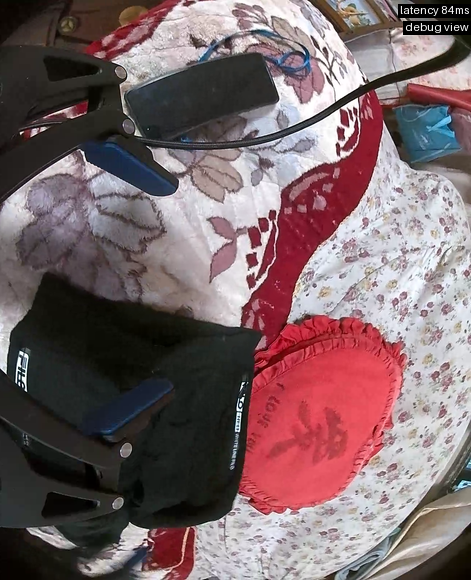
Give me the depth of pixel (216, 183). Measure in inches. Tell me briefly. About 9.5 inches.
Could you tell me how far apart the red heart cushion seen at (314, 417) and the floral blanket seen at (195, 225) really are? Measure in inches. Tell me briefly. Approximately 12.5 inches.
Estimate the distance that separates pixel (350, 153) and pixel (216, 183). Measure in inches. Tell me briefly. 9.4 inches or so.
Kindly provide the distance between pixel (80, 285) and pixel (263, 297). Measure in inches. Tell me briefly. Straight line: 9.7 inches.
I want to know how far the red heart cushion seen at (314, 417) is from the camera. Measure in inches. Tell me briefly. 11.2 inches or so.
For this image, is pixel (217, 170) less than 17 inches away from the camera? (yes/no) yes
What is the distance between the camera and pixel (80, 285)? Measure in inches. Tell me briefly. Looks like 6.0 inches.
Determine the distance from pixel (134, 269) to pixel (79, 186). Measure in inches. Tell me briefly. Somewhere around 3.7 inches.
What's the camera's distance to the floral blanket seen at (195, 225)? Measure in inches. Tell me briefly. About 9.0 inches.
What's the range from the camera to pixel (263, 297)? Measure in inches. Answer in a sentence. The depth is 13.0 inches.
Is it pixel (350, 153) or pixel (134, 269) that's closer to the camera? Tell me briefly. Going with pixel (134, 269).
